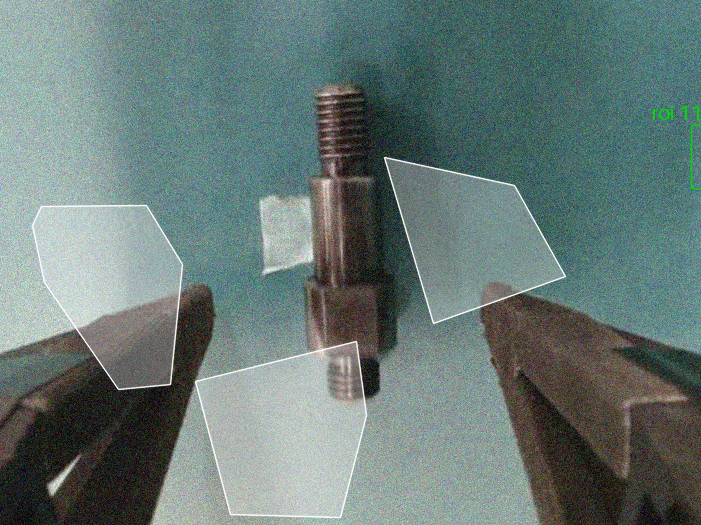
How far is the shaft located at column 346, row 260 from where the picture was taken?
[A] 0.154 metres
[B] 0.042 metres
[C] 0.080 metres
[A] 0.154 metres
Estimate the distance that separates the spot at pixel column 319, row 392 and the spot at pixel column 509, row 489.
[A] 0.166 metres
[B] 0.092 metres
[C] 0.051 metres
[C] 0.051 metres
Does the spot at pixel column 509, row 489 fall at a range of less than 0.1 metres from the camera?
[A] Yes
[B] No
[B] No
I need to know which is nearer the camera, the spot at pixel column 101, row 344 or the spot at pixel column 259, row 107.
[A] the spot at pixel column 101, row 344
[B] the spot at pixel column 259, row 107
[A] the spot at pixel column 101, row 344
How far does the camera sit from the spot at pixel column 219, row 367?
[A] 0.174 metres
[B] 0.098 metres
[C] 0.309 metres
[A] 0.174 metres
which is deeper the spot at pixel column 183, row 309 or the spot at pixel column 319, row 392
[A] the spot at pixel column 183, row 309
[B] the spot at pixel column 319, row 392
[B] the spot at pixel column 319, row 392
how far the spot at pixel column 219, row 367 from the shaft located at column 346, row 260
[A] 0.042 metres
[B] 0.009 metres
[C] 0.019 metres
[A] 0.042 metres
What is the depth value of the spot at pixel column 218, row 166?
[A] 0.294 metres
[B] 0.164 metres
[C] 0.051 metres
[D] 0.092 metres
[B] 0.164 metres
